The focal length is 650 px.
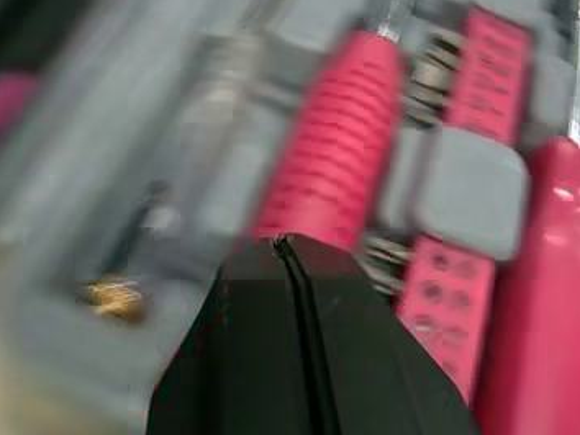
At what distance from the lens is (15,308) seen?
103 mm

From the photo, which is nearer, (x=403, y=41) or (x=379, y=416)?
(x=379, y=416)

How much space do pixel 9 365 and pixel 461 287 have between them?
8.0cm

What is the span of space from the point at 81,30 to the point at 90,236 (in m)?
0.053

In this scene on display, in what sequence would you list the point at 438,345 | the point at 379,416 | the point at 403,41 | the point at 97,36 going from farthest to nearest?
1. the point at 403,41
2. the point at 97,36
3. the point at 438,345
4. the point at 379,416

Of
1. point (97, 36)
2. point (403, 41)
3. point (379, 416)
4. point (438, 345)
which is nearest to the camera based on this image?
point (379, 416)

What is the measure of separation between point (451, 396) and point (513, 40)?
122 millimetres

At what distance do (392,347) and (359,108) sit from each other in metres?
0.077

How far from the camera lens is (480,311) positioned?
121 mm

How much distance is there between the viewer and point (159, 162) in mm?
126

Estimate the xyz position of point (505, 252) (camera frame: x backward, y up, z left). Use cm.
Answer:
(-12.8, -0.7, -4.1)

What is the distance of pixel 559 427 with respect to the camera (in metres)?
0.111

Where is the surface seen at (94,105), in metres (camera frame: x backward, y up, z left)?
(-0.128, 0.023, 0.040)

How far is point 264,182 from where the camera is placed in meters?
0.128

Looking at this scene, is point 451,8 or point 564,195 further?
point 451,8

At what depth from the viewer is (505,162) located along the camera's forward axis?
0.139 metres

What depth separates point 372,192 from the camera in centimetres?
13.2

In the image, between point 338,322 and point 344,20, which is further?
point 344,20

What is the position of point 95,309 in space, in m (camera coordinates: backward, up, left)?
(-0.108, -0.016, 0.033)

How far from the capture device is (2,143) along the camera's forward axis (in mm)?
119

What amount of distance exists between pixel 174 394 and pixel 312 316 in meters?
0.016

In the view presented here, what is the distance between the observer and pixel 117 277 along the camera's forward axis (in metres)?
0.112

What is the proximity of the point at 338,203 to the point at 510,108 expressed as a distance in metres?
0.054
